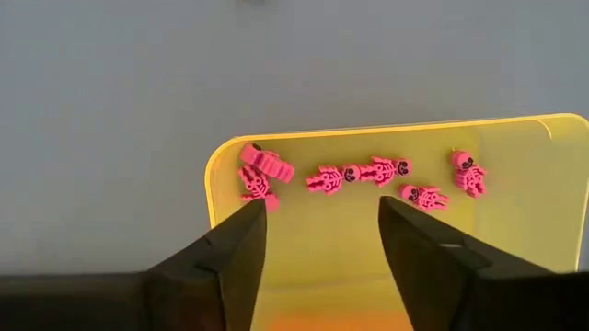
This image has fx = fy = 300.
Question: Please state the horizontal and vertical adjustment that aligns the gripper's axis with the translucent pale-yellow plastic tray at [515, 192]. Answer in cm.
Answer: 12.8cm to the right, 2.6cm down

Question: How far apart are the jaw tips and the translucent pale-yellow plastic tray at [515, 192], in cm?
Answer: 14.9cm

